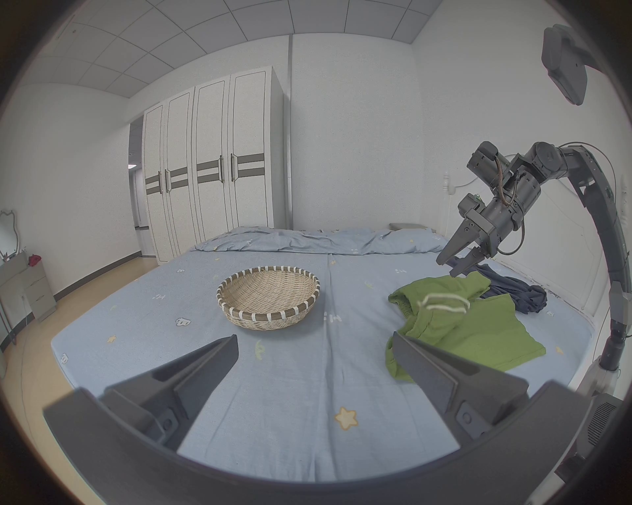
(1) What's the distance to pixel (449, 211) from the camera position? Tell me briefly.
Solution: 4.0 ft from the camera.
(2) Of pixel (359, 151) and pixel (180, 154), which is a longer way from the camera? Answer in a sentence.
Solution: The farther one is pixel (359, 151).
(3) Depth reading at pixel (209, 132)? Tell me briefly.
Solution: Estimated at 3.8 ft.
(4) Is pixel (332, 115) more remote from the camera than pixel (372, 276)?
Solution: yes
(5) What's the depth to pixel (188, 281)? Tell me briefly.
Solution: 1.9 ft.
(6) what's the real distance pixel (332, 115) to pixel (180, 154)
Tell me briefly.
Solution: Just about 5.3 ft.
